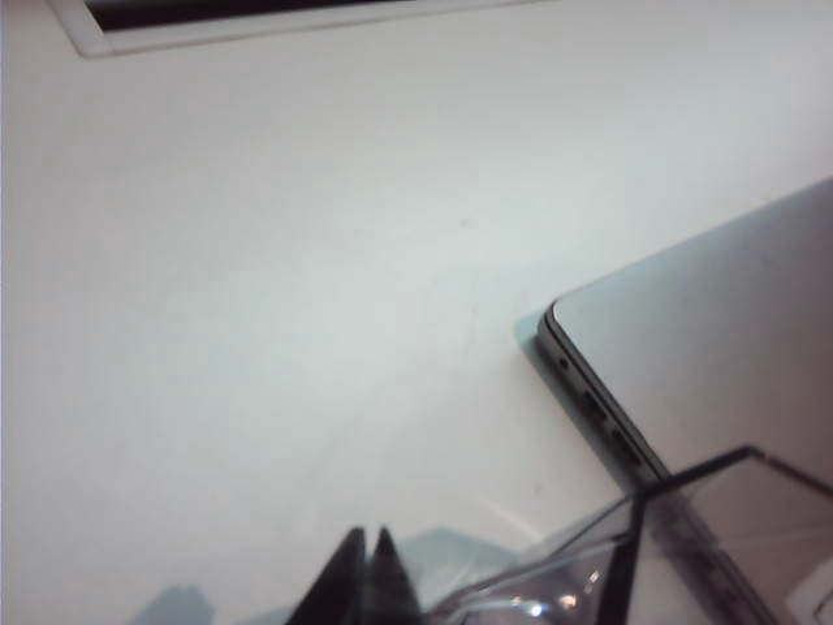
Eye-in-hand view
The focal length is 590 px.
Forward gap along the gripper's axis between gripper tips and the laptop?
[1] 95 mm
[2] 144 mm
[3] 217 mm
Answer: 2
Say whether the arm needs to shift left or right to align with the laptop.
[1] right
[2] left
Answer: 1
